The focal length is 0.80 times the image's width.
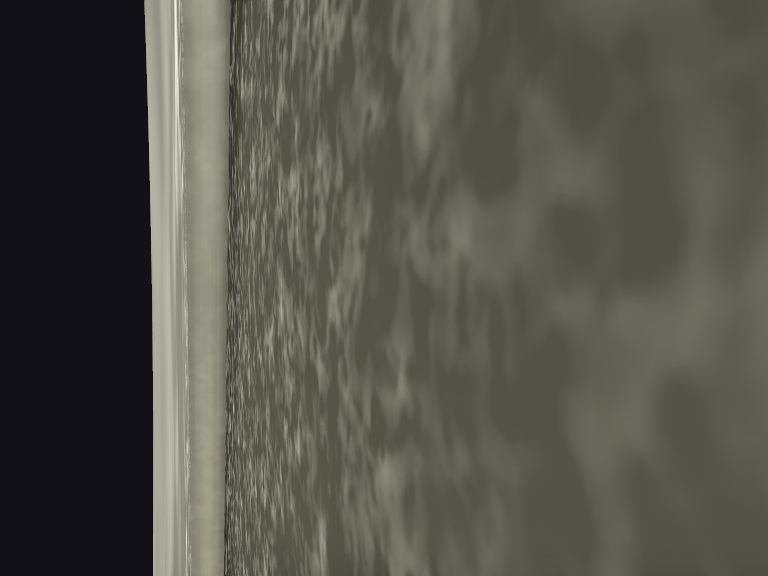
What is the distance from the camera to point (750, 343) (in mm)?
114

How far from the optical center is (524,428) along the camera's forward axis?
0.191m

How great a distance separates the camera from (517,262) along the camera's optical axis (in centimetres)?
19.4

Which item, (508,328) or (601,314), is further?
(508,328)

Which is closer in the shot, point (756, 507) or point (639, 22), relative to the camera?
point (756, 507)

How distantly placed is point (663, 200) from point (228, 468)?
1697 mm

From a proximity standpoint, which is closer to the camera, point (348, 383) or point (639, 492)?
point (639, 492)

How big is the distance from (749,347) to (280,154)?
2.005 feet

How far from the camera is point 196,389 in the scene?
1.719 metres

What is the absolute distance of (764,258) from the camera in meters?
0.111

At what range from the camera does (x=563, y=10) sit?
169 mm

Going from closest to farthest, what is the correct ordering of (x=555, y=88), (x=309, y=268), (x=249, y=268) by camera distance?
(x=555, y=88), (x=309, y=268), (x=249, y=268)

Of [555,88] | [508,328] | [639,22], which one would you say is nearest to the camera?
[639,22]

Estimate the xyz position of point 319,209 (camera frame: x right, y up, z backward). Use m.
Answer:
(-0.050, 0.061, -0.482)

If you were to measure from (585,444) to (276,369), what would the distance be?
0.600 metres

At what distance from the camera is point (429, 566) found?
0.270m

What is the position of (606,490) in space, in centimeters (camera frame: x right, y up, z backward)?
(5.6, -5.1, -15.4)

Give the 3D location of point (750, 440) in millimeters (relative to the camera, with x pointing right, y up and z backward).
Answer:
(68, -28, -114)

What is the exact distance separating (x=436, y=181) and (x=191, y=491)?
1820 millimetres

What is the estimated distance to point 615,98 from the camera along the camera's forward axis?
14.9 centimetres

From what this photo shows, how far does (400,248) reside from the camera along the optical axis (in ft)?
0.985

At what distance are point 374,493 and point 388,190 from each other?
0.556 ft

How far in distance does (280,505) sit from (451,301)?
552 millimetres
